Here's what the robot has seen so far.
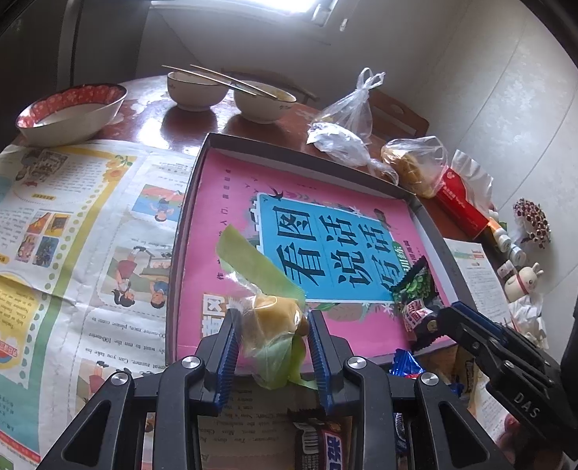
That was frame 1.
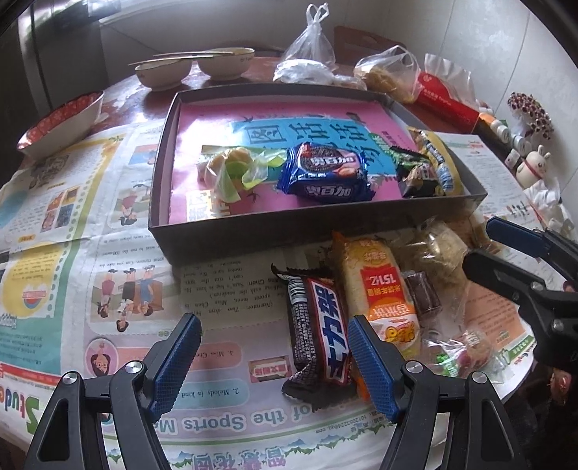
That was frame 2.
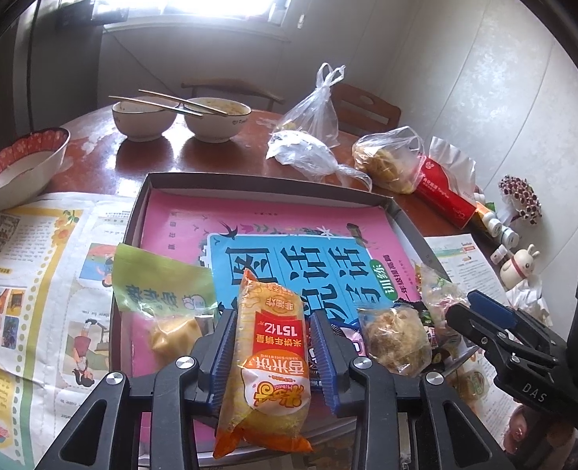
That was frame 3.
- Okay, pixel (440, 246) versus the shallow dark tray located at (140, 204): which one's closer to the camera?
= shallow dark tray located at (140, 204)
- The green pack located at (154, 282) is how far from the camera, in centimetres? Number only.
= 13.0
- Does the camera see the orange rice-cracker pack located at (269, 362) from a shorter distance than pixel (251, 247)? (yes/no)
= Yes
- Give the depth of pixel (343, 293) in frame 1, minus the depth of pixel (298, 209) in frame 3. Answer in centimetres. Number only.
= -7.9
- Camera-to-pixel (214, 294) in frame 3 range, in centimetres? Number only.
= 16.5
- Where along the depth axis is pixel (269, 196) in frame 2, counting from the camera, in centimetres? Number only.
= 18.3
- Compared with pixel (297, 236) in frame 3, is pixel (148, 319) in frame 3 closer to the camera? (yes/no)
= Yes
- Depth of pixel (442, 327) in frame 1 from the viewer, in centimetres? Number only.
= 14.0
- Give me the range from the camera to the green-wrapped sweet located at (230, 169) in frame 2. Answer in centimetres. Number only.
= 15.6
